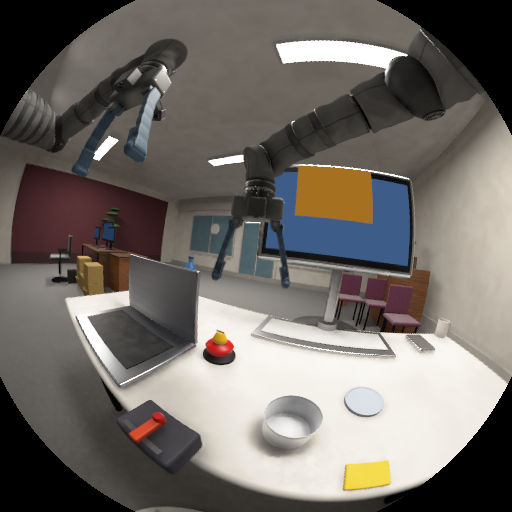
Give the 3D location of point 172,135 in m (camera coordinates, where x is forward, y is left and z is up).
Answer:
(2.558, 1.692, 2.442)

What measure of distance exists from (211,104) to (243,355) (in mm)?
2996

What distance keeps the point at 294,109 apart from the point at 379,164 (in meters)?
2.180

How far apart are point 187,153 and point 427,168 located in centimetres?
538.5

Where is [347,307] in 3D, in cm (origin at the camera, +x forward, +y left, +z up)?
(351.0, -216.5, -121.8)

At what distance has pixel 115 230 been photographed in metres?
2.553

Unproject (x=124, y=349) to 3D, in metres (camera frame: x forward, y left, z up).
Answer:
(0.332, 0.376, -0.267)

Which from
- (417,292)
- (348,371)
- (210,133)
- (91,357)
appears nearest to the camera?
(91,357)

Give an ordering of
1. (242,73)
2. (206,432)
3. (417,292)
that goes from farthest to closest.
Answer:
(417,292)
(242,73)
(206,432)

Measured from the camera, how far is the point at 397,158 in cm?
210.4

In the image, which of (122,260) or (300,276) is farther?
(300,276)

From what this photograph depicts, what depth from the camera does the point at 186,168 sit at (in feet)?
13.798

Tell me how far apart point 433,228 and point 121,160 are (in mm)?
7621

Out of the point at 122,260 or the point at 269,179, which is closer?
the point at 269,179

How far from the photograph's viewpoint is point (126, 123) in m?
1.846

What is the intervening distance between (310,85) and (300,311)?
3.682 metres

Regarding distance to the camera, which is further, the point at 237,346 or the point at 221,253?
the point at 237,346

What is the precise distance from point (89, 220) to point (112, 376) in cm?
641.0

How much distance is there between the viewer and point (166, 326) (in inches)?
20.69

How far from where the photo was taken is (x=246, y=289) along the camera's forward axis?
14.743ft

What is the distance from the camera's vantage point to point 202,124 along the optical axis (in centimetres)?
230.2

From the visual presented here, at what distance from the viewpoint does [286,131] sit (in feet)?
0.762

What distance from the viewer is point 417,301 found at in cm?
179.6
